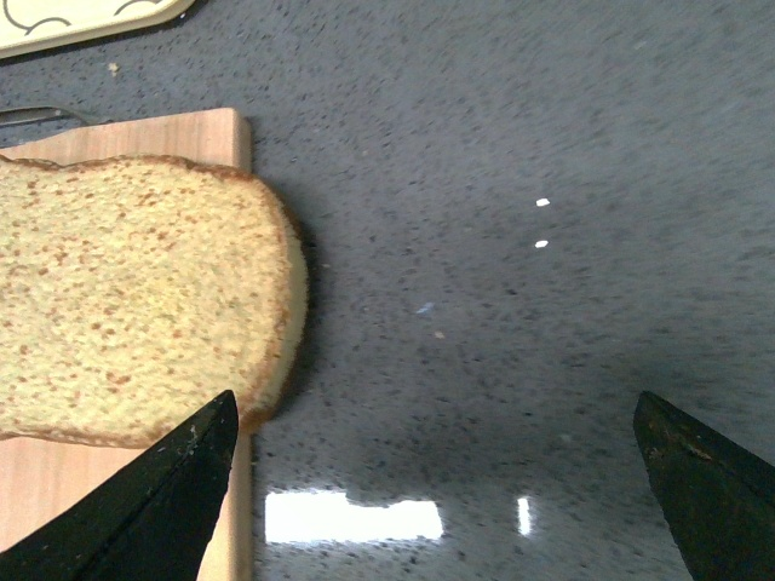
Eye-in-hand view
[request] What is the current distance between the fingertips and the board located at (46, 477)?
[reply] 16.9 cm
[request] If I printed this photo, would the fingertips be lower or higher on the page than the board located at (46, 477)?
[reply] higher
